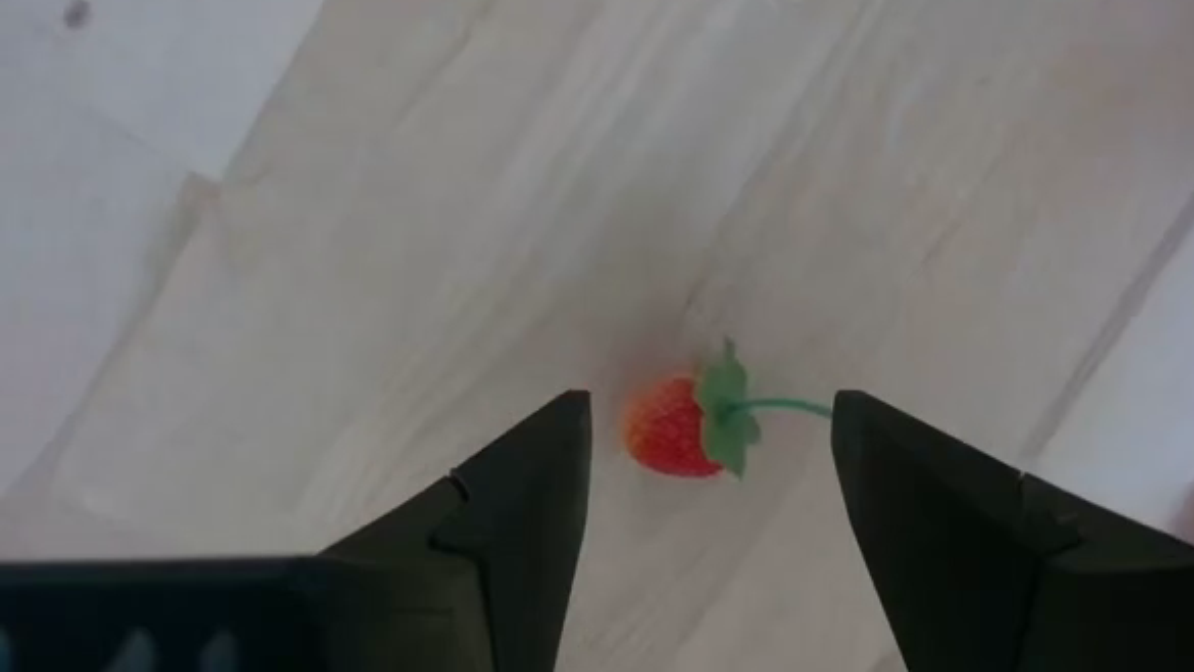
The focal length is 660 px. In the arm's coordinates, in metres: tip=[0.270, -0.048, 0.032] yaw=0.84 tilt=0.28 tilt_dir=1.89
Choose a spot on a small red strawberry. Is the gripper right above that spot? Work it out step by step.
Small red strawberry: pixel (680, 427)
Where the gripper would land: (687, 386)
Offset right in the picture ≈ -0.002 m
Offset up in the picture ≈ -0.008 m
Picture right, in the arm's axes = (cos(yaw), sin(yaw)) = (cos(0.84), sin(0.84)) = (0.667, 0.745)
Picture up, in the arm's axes = (-sin(yaw), cos(yaw)) = (-0.745, 0.667)
Move = offset right × picture right + offset up × picture up = -0.002 × (0.667, 0.745) + (-0.008) × (-0.745, 0.667) = (0.005, -0.007) m
New position = tip + move = (0.270, -0.048) + (0.005, -0.007) = (0.275, -0.055) m
Distance to move = √(0.005² + (-0.007)²) = 0.009 m
Lined up (within 0.02 m)? 0.009 < 0.02, so yes
